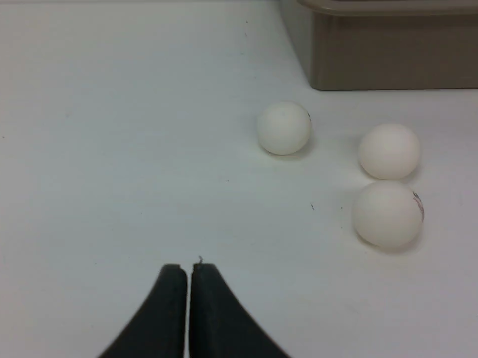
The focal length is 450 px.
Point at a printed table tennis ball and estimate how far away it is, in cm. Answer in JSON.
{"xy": [284, 123], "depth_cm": 32.5}
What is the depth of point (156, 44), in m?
0.46
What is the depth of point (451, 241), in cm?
28.5
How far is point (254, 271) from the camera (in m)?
0.27
